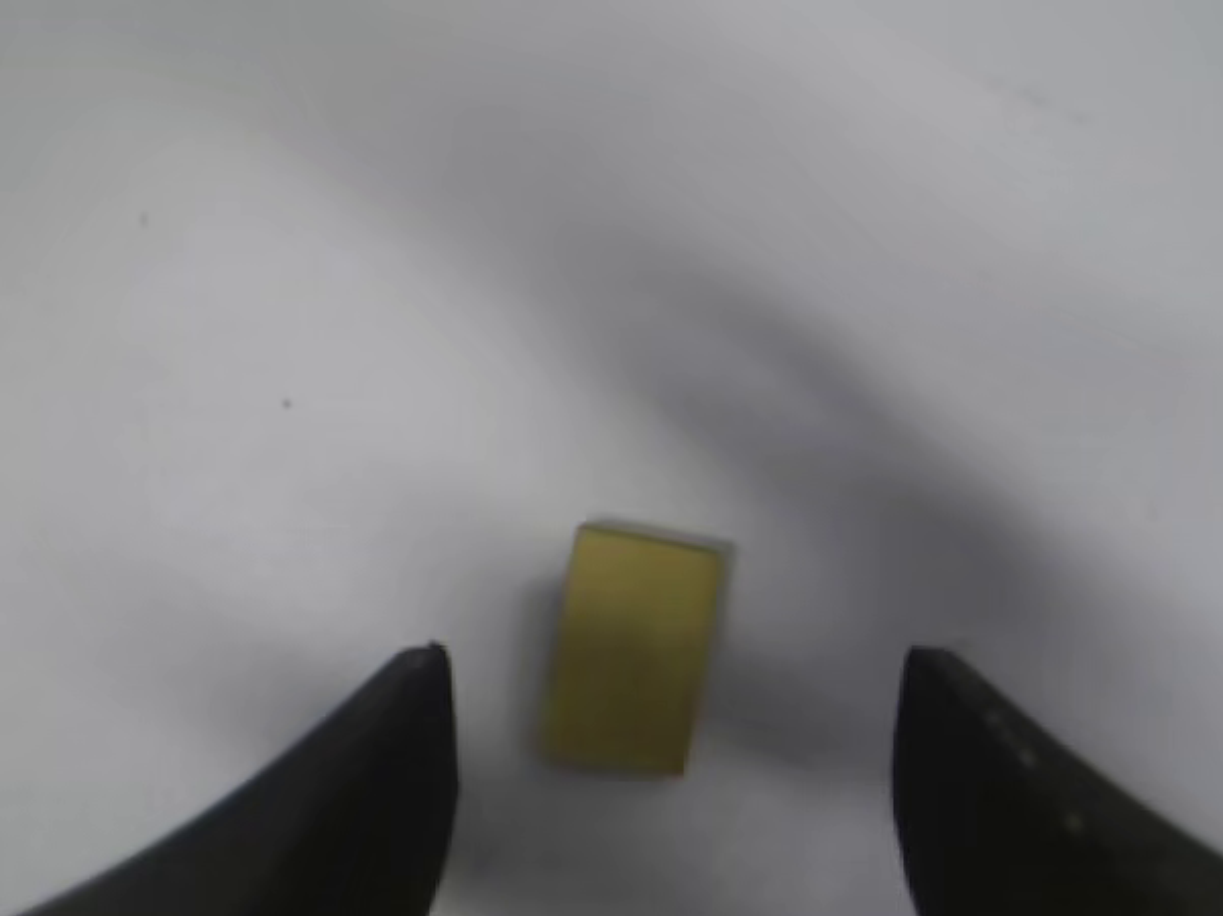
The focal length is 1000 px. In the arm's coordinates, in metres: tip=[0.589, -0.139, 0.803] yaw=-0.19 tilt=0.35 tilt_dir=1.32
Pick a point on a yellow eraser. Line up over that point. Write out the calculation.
Yellow eraser: at (644, 589)
Spot straight below the gripper: (669, 705)
Error right in the picture ≈ -0.003 m
Error up in the picture ≈ 0.016 m
Picture right, in the arm's axes = (cos(yaw), sin(yaw)) = (cos(-0.19), sin(-0.19)) = (0.982, -0.189)
Picture up, in the arm's axes = (-sin(yaw), cos(yaw)) = (0.189, 0.982)
Move = error right × picture right + error up × picture up = -0.003 × (0.982, -0.189) + 0.016 × (0.189, 0.982) = (0.000, 0.016) m
New position = tip + move = (0.589, -0.139) + (0.000, 0.016) = (0.589, -0.123) m
Length of the move = √(0.000² + 0.016²) = 0.016 m
Lined up before moving (within 0.02 m)? 0.016 < 0.02, so yes
